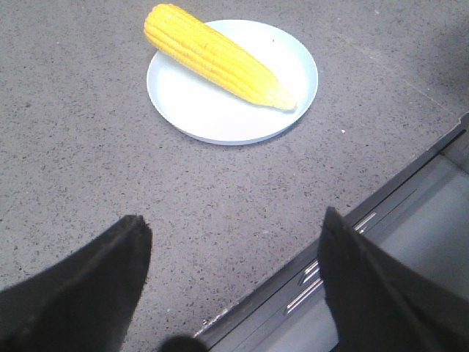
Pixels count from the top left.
Need to know how long the corn @ (x=199, y=47) is before moving on. [cm]
17.9 cm
need width of the corn @ (x=199, y=47)
[cm]
4.4 cm
distance from camera to the plate @ (x=199, y=108) (cm)?
38.0 cm
Distance from the plate @ (x=199, y=108) to the corn @ (x=199, y=47) (cm)?
6.1 cm
